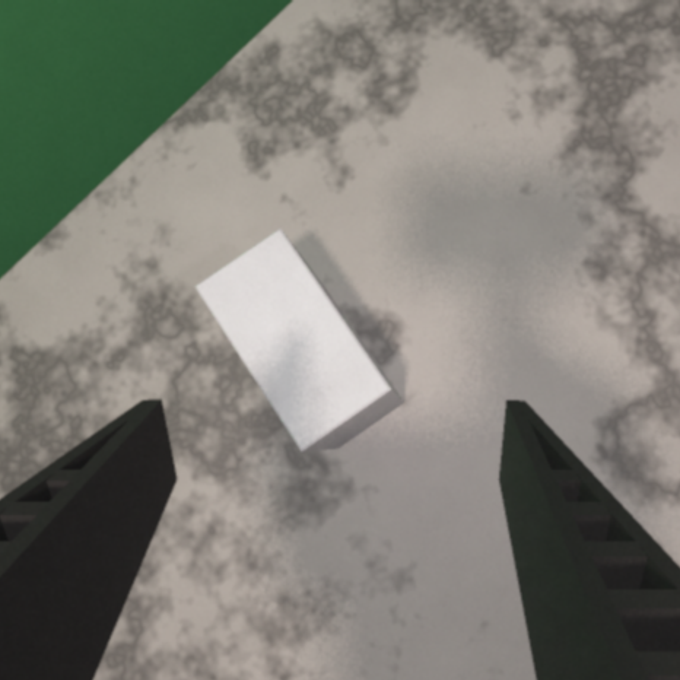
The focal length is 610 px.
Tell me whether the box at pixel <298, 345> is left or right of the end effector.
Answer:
Confirmed: left.
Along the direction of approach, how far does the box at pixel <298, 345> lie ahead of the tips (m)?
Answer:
0.113 m from the fingertips.
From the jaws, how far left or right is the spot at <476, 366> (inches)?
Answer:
Should be 1.8 in to the right.
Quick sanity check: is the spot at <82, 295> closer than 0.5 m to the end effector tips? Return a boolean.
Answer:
True
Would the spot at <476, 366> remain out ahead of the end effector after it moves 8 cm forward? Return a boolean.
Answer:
True
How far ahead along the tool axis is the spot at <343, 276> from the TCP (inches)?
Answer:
The spot at <343, 276> is 7.9 in ahead.
